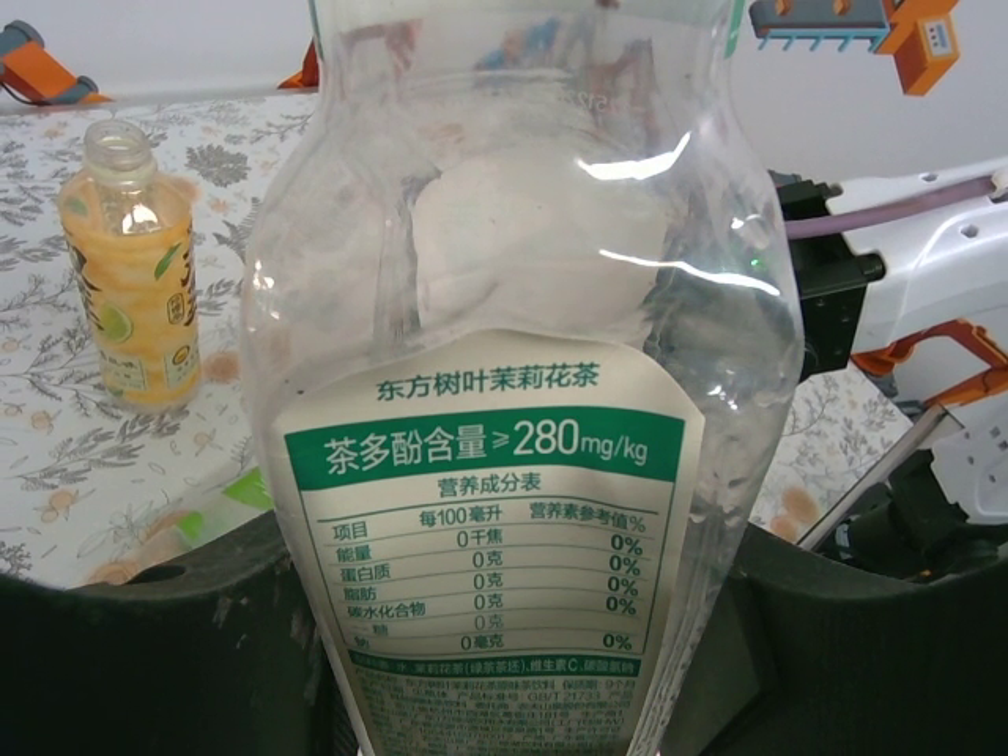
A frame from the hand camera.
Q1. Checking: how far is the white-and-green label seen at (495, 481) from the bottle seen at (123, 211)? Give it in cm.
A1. 31.9 centimetres

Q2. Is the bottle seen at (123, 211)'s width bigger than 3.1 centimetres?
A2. Yes

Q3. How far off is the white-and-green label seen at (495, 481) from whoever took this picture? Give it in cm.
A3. 7.0 centimetres

